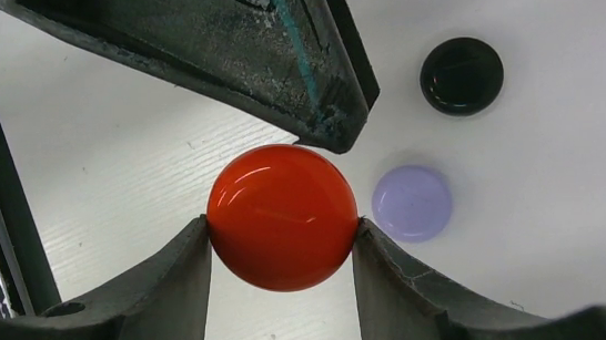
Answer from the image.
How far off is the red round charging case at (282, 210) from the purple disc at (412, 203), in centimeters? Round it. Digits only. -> 15
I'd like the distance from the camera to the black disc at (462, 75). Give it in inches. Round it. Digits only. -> 10
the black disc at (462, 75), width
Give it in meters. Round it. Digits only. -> 0.05
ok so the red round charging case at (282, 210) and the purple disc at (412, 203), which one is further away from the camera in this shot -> purple disc
